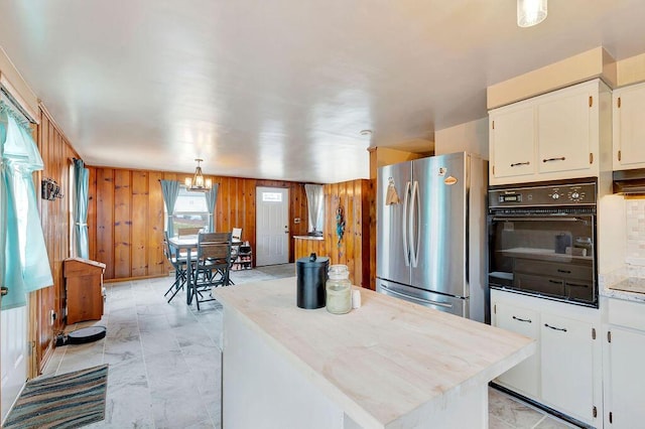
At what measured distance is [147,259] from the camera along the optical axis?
6.49 m

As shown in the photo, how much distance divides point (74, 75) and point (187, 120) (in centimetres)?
102

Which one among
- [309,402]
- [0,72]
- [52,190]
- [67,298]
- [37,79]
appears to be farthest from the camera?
[67,298]

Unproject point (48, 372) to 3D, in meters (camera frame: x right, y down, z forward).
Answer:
(-2.30, 1.33, 2.61)

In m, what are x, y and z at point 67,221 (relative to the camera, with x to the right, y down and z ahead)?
(-3.21, 0.08, 3.89)

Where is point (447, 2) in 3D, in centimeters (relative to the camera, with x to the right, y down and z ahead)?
(55, -94, 137)

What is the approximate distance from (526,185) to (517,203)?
0.13 meters

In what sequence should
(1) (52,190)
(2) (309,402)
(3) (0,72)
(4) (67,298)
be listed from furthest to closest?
(4) (67,298) → (1) (52,190) → (3) (0,72) → (2) (309,402)

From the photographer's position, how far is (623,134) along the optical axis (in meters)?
1.90

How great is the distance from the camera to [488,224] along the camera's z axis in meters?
2.33

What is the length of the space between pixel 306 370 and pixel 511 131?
7.04 feet

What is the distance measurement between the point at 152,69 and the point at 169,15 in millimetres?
665

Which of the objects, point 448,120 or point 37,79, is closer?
point 37,79

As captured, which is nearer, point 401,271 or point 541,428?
point 541,428

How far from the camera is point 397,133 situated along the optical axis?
345 cm

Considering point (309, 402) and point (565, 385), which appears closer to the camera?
point (309, 402)

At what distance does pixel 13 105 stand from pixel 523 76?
3.36 meters

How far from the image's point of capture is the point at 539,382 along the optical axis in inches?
80.2

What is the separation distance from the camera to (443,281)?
2559 mm

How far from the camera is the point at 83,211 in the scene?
463 centimetres

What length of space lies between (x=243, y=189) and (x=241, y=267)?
1.91 metres

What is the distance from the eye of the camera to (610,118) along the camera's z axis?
193cm

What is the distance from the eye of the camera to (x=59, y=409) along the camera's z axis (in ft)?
6.95
